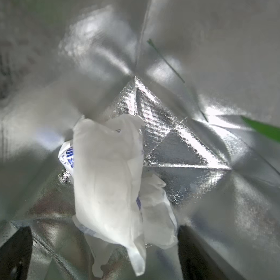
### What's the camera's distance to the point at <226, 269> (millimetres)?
85 millimetres

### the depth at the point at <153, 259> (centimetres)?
23.7 centimetres

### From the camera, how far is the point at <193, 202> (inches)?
9.4 inches

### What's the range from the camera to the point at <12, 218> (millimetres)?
214 millimetres

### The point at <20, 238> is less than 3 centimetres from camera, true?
no

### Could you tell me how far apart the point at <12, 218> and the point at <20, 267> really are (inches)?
6.7 inches

